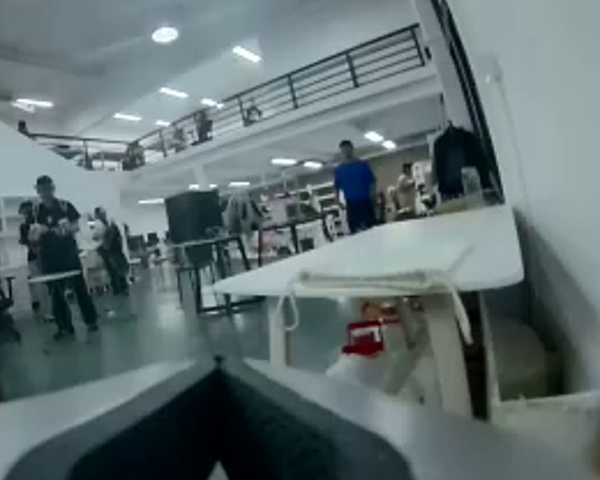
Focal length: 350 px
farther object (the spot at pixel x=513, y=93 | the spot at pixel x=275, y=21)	The spot at pixel x=275, y=21.
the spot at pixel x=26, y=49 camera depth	6.16m.
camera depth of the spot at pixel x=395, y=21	6.47m.
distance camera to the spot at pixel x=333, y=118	7.01m.
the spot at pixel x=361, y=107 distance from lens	6.68m.
